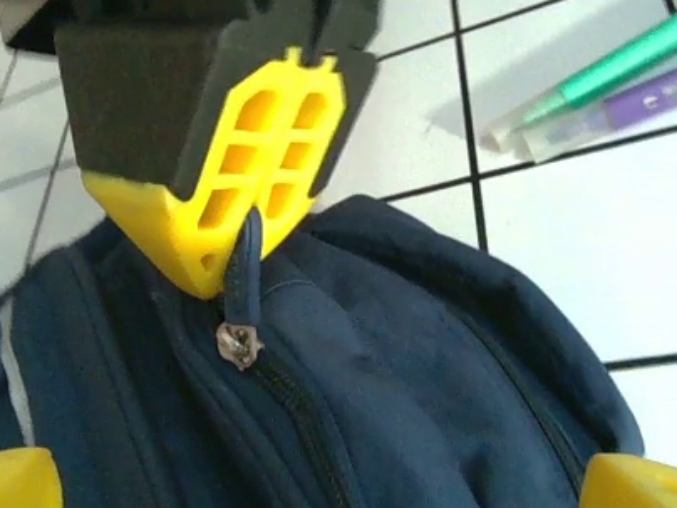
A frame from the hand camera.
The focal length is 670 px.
Seen from the camera, the surface at (136, 104) lies at a depth of 5in.
The front-to-back separation from the surface at (572, 99) back to the surface at (10, 262) is 5in.
The distance from the camera to the green pen near (647, 39) is 12in.
The actual distance between the surface at (136, 104) and the green pen near (647, 39) is close to 10in.
